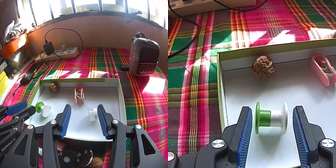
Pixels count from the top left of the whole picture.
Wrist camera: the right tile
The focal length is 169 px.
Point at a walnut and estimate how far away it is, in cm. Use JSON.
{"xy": [262, 67], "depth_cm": 20.1}
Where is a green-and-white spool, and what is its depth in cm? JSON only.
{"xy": [271, 121], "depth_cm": 15.8}
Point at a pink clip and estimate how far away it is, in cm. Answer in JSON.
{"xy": [324, 70], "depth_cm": 22.2}
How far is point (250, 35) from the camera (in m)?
0.28
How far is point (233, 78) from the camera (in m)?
0.22
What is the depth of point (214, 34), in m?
0.29
